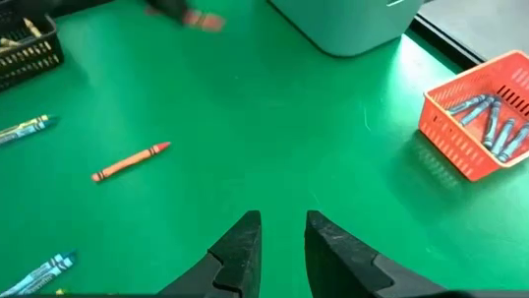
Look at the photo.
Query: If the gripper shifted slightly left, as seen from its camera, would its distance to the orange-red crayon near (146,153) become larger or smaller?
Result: smaller
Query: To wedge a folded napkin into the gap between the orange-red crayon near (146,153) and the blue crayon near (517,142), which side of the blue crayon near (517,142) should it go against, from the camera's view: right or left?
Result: left
